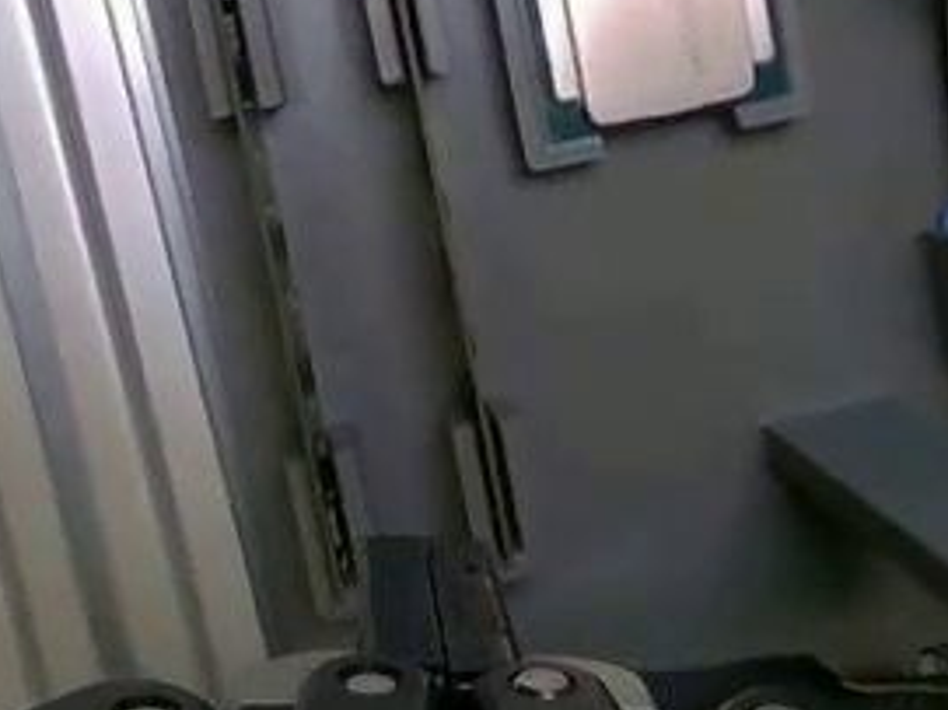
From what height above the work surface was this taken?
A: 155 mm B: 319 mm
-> B
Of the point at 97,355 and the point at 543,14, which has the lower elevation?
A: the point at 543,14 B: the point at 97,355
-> B
